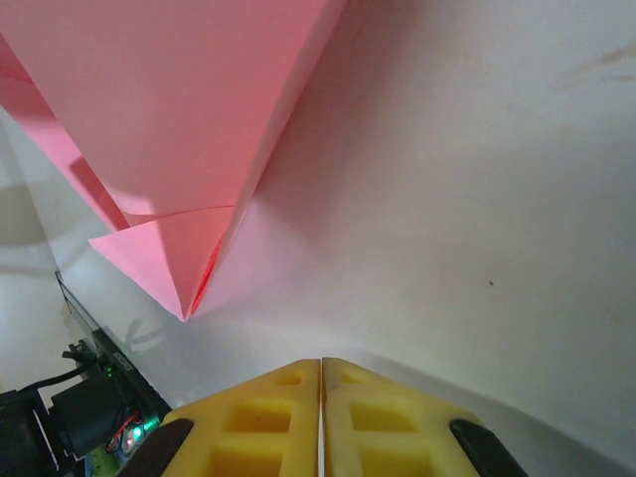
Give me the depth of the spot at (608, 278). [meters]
0.056 meters
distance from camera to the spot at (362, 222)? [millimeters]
88 millimeters
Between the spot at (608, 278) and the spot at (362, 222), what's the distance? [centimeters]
4.6 centimeters
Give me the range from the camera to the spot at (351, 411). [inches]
2.7 inches
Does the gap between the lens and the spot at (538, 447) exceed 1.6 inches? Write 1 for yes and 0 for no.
1
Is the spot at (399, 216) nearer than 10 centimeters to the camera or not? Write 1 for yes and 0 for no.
1
